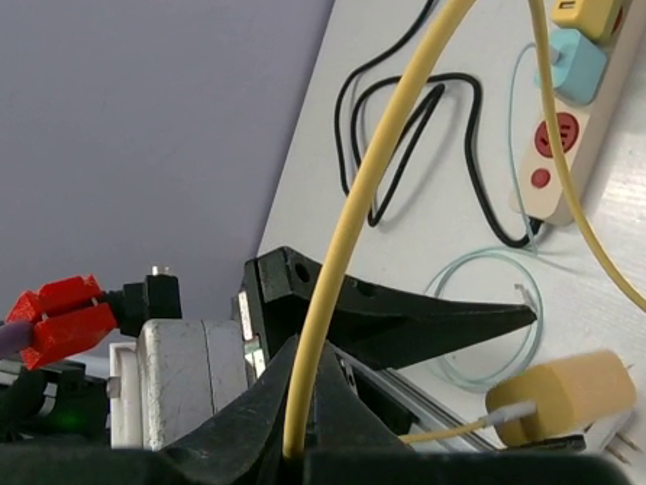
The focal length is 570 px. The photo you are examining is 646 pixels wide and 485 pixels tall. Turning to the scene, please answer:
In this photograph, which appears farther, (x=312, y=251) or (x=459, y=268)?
(x=312, y=251)

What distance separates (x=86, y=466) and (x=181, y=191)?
0.776 meters

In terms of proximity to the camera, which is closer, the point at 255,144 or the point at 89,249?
the point at 89,249

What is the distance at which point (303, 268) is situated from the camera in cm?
20.6

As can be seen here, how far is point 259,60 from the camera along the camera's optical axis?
0.793 meters

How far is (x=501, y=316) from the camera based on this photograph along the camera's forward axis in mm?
236

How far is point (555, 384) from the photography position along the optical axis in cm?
21.8

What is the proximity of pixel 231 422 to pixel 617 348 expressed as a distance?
1.313 feet

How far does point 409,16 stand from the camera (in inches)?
26.58

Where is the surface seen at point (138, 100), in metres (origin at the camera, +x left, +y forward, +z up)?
(0.230, 0.723, 0.176)

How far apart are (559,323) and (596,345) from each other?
3.4cm

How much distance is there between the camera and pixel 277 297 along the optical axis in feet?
0.639

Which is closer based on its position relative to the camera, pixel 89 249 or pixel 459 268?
pixel 459 268

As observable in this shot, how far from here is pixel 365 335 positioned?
0.744 feet

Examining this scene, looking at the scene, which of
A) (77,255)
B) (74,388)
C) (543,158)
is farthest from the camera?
(77,255)

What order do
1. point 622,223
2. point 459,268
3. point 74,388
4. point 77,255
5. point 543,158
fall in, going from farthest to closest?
point 77,255
point 459,268
point 543,158
point 622,223
point 74,388

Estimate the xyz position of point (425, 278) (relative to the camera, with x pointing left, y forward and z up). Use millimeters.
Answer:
(-104, 577, -37)

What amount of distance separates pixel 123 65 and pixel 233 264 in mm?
308

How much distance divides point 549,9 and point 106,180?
0.536 meters

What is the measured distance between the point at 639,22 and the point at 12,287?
2.339ft

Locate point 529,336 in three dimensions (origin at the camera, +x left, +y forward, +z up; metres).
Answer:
(-0.173, 0.470, -0.079)

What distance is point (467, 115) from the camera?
576 millimetres

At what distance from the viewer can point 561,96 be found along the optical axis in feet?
1.441
